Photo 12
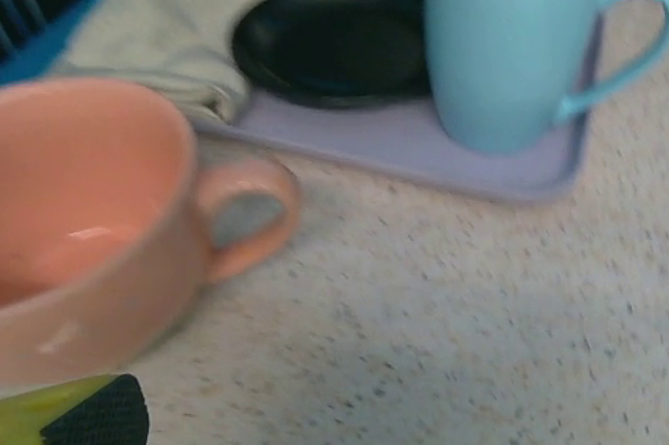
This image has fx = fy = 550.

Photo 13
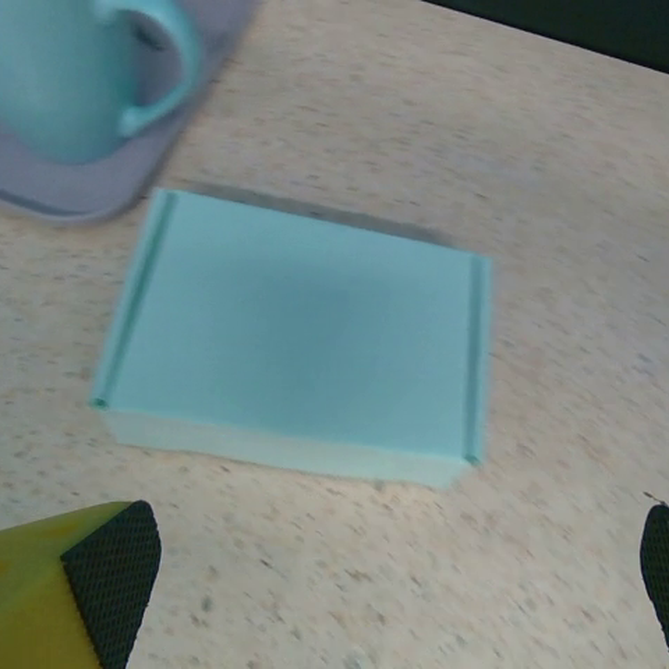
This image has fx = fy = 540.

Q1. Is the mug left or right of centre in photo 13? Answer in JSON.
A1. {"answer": "left"}

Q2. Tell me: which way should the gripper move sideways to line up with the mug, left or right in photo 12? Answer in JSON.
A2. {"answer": "right"}

